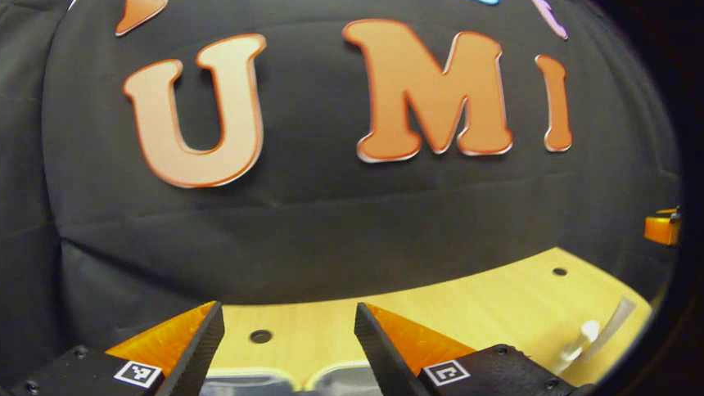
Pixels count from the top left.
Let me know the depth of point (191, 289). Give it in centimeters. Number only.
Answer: 55.5
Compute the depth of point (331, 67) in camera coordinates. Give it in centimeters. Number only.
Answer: 42.7
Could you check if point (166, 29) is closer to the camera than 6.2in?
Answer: no
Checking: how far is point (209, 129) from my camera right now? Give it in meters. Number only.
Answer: 0.434
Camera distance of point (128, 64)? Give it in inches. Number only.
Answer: 13.3
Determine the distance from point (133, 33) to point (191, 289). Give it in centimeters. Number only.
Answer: 75.4
